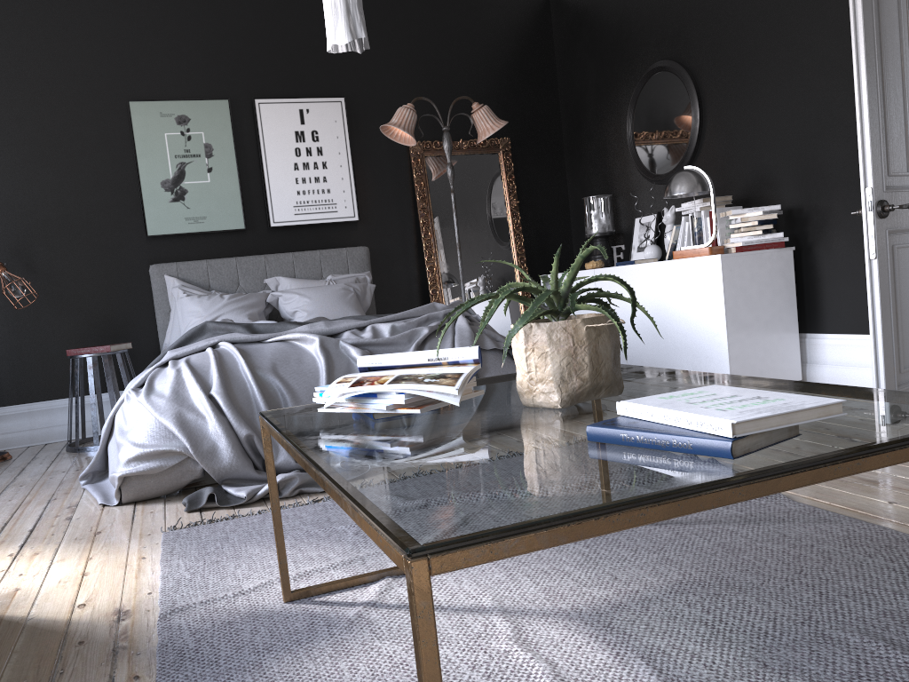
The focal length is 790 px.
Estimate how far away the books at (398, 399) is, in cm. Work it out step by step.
Endpoints: (313, 394), (481, 395)
True size ≈ 41.5 cm
Apparent size = √((481 - 313)² + (395 - 394)²) = 168 px
Depth = focal length × true size / apparent size = 790 × 41.5 / 168 = 195.1 cm
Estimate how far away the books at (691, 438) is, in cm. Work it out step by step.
Endpoints: (586, 426), (795, 436)
True size ≈ 34.6 cm
Apparent size = √((795 - 586)² + (436 - 426)²) = 209 px
Depth = focal length × true size / apparent size = 790 × 34.6 / 209 = 130.8 cm
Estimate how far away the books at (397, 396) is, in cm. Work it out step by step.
Endpoints: (313, 396), (481, 394)
True size ≈ 41.3 cm
Apparent size = √((481 - 313)² + (396 - 394)²) = 168 px
Depth = focal length × true size / apparent size = 790 × 41.3 / 168 = 194.2 cm
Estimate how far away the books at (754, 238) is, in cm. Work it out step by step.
Endpoints: (727, 243), (786, 237)
True size ≈ 37.6 cm
Apparent size = √((786 - 727)² + (243 - 237)²) = 59 px
Depth = focal length × true size / apparent size = 790 × 37.6 / 59 = 503.5 cm
